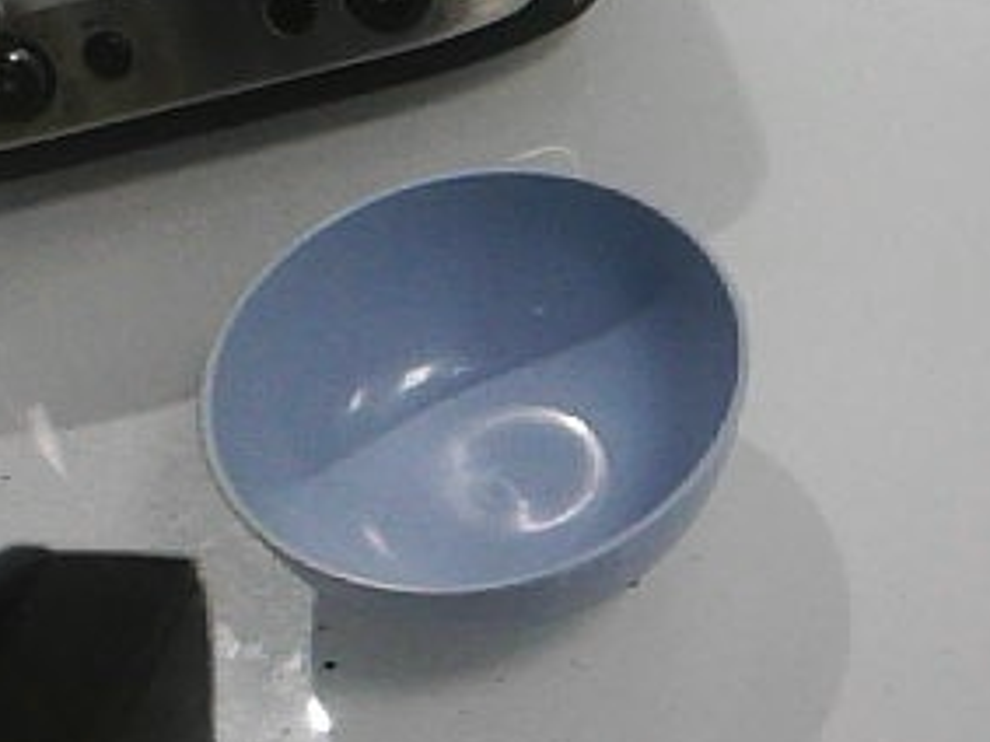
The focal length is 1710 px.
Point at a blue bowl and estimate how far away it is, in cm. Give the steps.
Position in the image: (474, 393)
Opposite edges: (210, 364), (736, 415)
Size in pixels = sqrt((736 - 210)^2 + (415 - 364)^2) = 528 px
True size ≈ 13.2 cm
Depth = focal length * true size / size in pixels = 1710 * 13.2 / 528 = 42.8 cm
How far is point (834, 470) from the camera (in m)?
0.462
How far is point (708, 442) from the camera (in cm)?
42.1
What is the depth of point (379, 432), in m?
0.465
